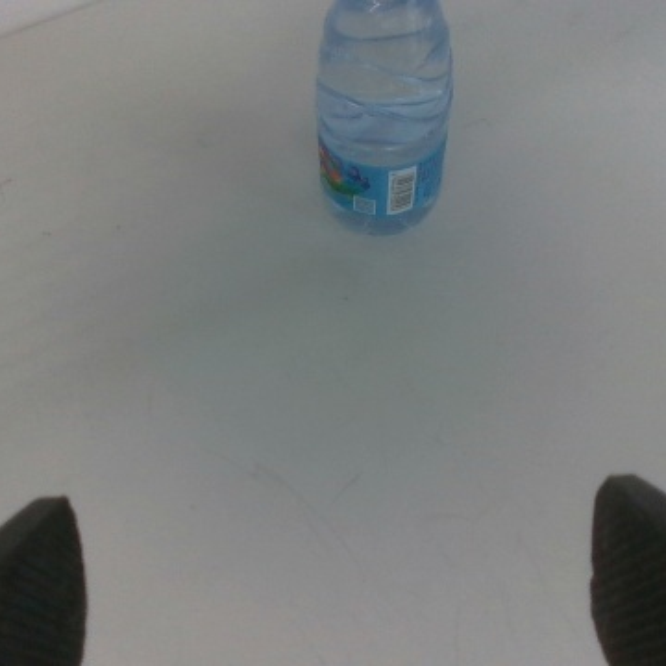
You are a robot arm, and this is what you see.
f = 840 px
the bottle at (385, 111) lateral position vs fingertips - 2.6cm to the right
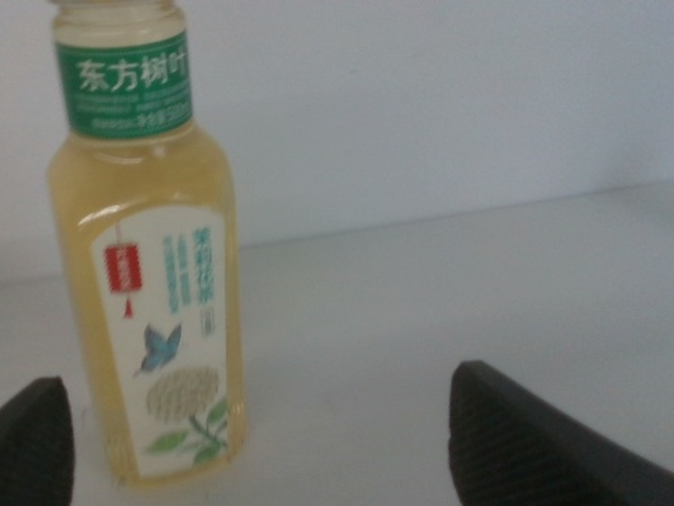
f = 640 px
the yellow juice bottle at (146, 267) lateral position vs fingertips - 3.6cm to the left
